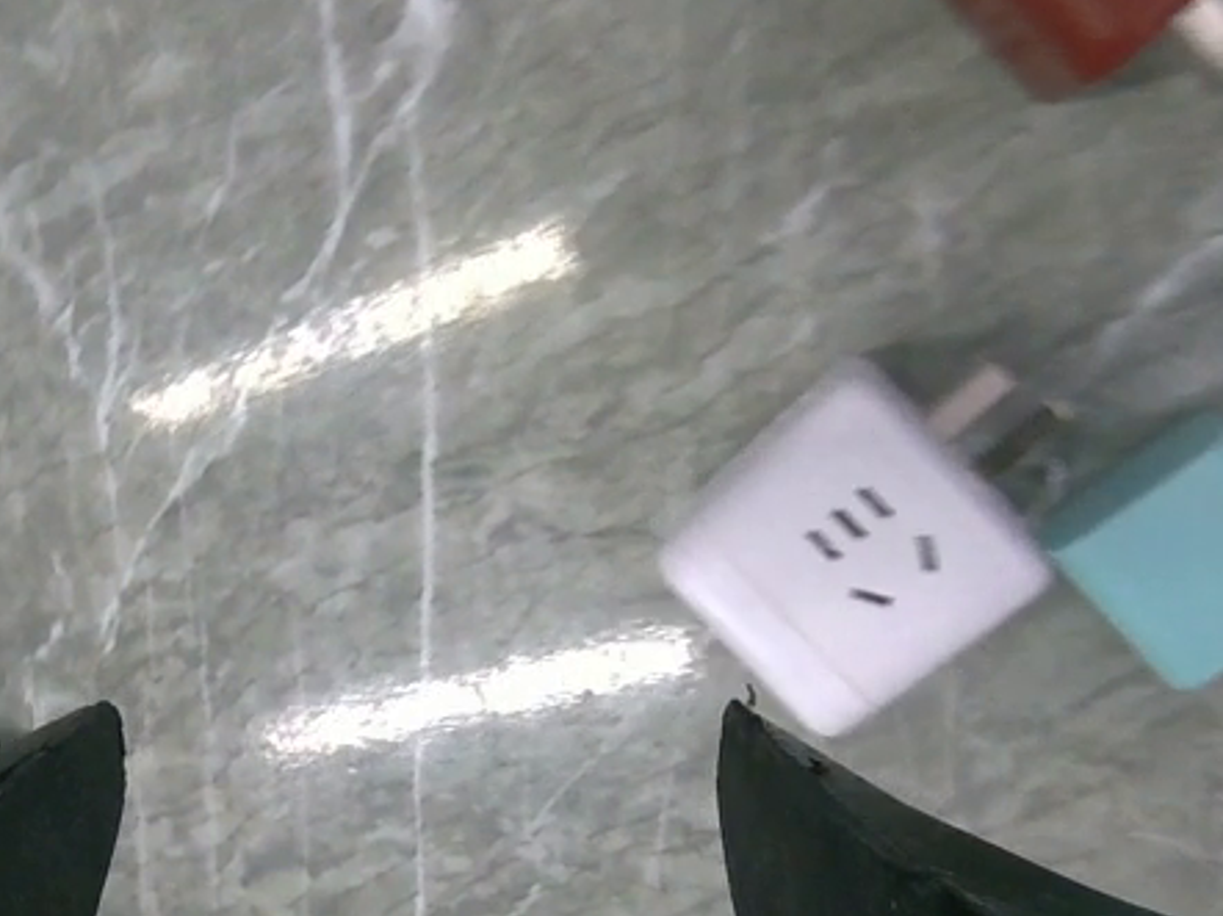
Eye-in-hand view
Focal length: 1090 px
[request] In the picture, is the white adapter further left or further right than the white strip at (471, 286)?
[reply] right
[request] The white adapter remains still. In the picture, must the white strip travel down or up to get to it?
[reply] down
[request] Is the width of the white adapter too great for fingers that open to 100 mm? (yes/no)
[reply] no
